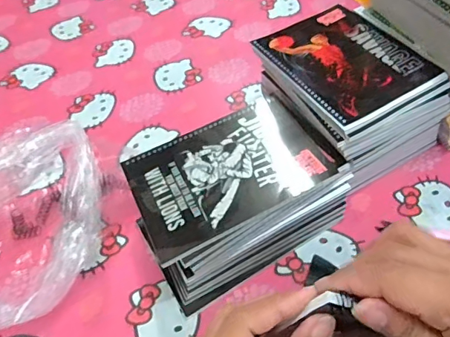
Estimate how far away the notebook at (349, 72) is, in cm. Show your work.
Endpoints: (251, 43), (449, 88)
Real span ≈ 24.6 cm
Span in pixels = √((449 - 251)² + (88 - 43)²) = 203 px
Focal length ≈ 450 px
Distance = focal length · real span / span in pixels = 450 · 24.6 / 203 = 54.5 cm
